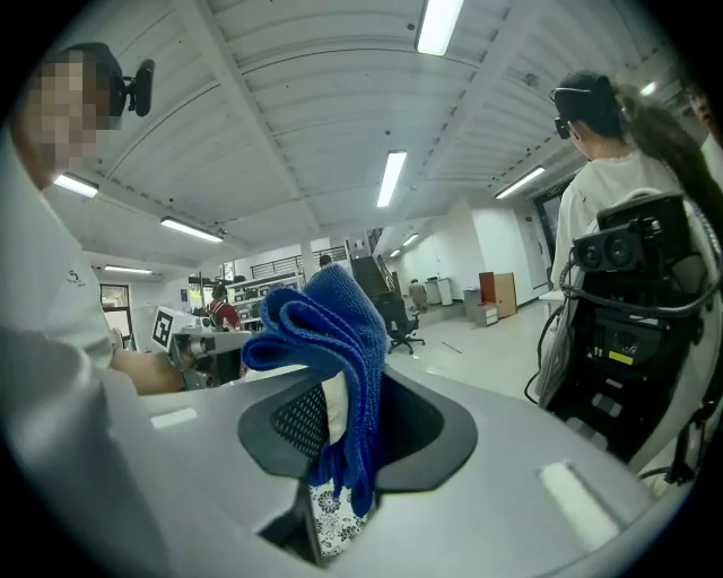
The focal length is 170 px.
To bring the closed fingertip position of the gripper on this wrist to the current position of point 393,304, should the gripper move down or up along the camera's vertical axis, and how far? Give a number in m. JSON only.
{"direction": "down", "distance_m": 0.286}

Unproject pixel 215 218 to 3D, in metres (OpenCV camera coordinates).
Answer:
(-2.550, -1.110, 2.308)

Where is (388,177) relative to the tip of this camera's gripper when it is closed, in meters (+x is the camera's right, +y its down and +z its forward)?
(0.327, -1.346, 1.792)

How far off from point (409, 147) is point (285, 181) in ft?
5.529

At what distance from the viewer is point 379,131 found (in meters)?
1.558

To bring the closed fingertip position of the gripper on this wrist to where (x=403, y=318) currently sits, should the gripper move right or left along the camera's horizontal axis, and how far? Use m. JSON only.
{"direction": "right", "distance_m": 0.662}

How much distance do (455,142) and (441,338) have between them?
10.096ft

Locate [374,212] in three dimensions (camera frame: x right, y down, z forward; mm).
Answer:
(290, -1633, 3819)

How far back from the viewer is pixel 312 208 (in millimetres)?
3039

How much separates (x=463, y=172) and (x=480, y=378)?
3.288m

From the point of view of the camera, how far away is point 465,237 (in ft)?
11.391

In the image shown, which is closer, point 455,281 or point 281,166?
point 281,166

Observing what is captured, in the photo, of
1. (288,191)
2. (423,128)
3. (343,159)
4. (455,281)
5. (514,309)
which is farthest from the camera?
(455,281)

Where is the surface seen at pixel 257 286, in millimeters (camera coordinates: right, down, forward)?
(-2406, 89, 3536)

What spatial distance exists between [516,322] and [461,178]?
2.913 metres

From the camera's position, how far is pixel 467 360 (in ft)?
6.278

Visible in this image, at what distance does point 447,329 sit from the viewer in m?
3.268

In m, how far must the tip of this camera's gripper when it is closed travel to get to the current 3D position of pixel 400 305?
2.535

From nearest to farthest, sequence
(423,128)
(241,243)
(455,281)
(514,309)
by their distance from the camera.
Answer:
(423,128), (514,309), (241,243), (455,281)

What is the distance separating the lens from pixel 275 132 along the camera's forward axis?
4.167 ft

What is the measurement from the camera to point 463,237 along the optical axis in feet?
11.627

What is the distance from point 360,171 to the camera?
88.81 inches

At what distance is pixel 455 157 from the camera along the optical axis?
6.972 feet

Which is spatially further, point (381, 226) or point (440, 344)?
point (381, 226)

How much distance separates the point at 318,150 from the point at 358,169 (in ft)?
2.339

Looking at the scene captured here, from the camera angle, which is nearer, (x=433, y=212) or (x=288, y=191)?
(x=288, y=191)

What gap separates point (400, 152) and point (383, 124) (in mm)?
428
